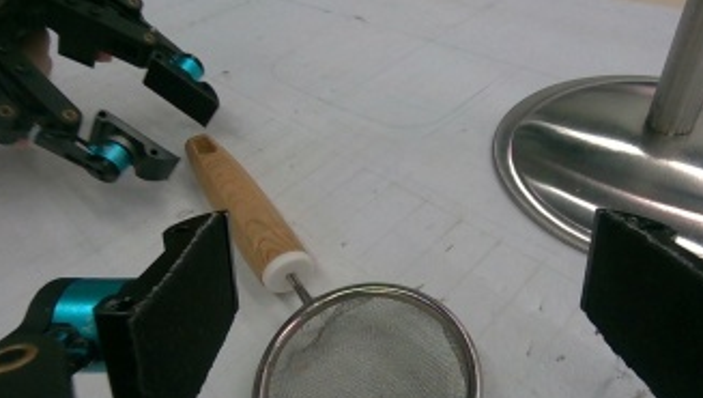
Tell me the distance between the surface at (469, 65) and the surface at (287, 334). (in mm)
They're about 217 mm apart.
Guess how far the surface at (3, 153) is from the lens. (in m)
It's roughly 0.291 m from the lens.
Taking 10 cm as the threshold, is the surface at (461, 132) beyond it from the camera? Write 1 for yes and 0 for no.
1
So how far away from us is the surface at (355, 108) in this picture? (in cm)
27.8 cm.
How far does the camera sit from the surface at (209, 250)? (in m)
Estimated at 0.088 m.
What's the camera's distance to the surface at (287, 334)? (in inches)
It's about 6.2 in away.
